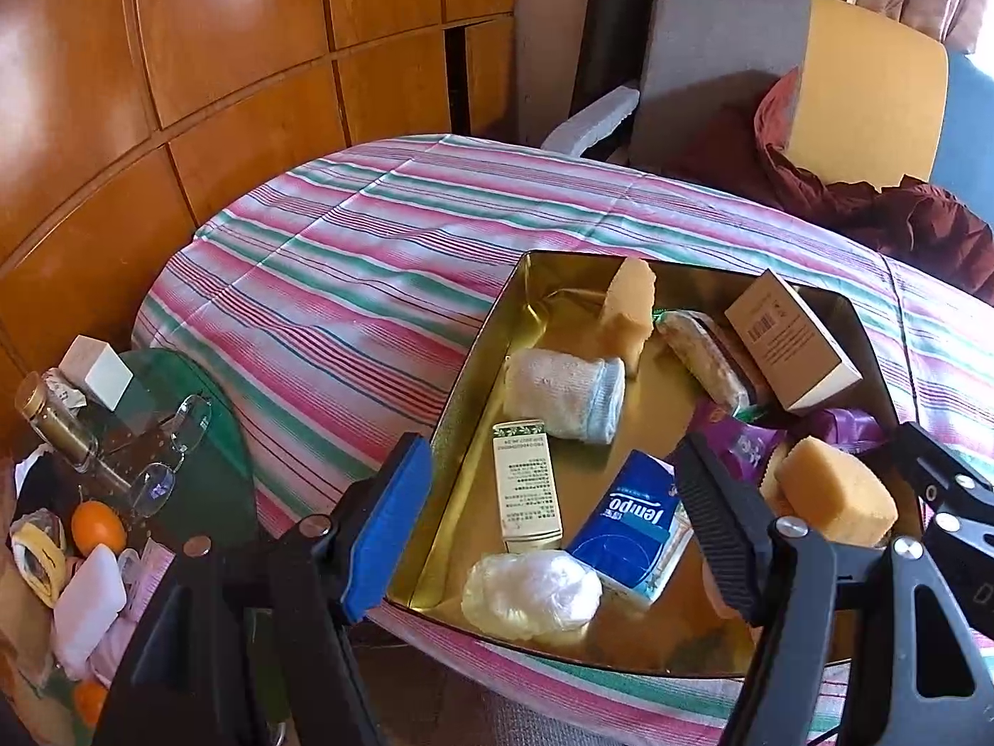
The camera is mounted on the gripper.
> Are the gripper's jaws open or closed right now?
The gripper is open.
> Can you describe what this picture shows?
A black gripper is over a gold tray of small items, including a tissue pack, small boxes and sponge-like pieces, on a table with a striped cloth.
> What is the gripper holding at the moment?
Nothing is held
> Width across the object near 567,397, please. Measure in centimeters.
Measured across, the object near 567,397 comes to 7.1 centimeters.
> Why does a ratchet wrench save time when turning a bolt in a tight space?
It turns the bolt in one direction and swings back freely, so you don't have to lift it off and reset it.
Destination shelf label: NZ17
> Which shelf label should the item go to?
NZ17
